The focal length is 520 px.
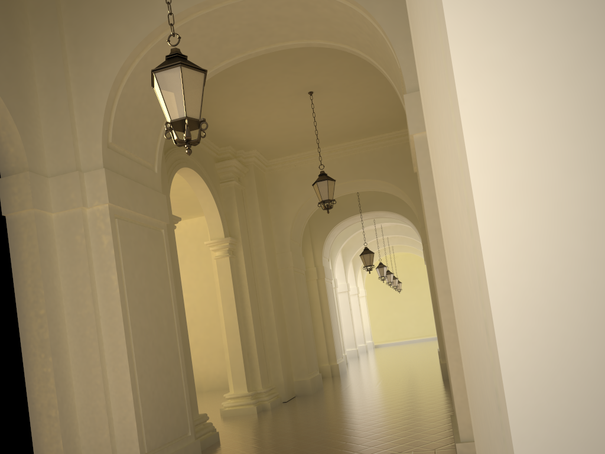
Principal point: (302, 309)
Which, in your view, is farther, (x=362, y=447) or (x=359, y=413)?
(x=359, y=413)

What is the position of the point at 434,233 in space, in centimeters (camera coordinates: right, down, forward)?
(134, -77, 526)

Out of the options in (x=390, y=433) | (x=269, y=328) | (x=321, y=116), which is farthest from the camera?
(x=269, y=328)

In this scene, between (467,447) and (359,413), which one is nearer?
(467,447)

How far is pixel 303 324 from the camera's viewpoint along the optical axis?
14.6 meters

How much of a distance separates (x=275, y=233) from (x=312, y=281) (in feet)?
14.9

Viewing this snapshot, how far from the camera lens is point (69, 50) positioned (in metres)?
6.32

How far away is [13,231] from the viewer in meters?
6.01

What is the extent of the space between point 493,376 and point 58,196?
630 cm

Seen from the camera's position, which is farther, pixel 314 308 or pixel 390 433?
pixel 314 308

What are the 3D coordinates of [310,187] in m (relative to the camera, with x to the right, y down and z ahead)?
(0.22, -3.39, 14.31)

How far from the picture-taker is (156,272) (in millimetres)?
7053

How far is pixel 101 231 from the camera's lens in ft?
20.3

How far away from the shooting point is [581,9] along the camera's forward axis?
2.76 feet

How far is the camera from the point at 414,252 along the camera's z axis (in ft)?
113

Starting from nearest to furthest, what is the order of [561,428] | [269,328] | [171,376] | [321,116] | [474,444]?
[561,428]
[474,444]
[171,376]
[321,116]
[269,328]

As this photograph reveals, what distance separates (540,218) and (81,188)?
621 centimetres

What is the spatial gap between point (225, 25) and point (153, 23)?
0.88 m

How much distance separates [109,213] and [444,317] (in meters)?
4.05

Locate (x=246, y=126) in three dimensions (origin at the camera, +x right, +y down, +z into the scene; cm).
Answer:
(-130, -421, 1192)

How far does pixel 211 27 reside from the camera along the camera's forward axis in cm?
638

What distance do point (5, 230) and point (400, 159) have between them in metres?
10.3

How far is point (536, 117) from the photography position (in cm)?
86
